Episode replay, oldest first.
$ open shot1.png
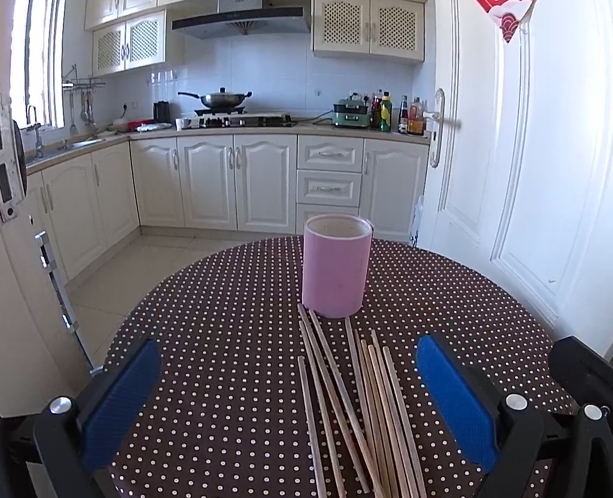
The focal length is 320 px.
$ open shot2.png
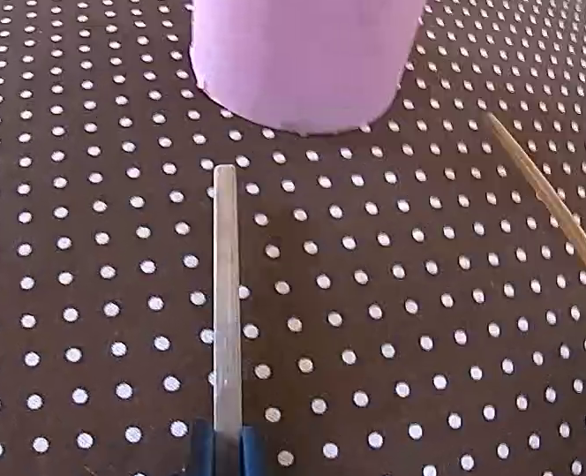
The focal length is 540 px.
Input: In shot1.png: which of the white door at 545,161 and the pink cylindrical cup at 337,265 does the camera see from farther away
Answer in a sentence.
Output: The farther one is the white door.
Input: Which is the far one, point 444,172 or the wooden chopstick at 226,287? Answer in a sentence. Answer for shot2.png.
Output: Point 444,172, it's more distant.
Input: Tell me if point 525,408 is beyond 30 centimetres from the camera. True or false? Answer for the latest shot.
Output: False.
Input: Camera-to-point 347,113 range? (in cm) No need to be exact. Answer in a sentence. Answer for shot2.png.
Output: It's roughly 17 centimetres from the lens.
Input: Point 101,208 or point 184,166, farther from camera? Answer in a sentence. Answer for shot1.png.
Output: That's point 184,166.
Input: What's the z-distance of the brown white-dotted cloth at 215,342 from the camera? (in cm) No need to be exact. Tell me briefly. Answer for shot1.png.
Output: Looks like 32 centimetres.
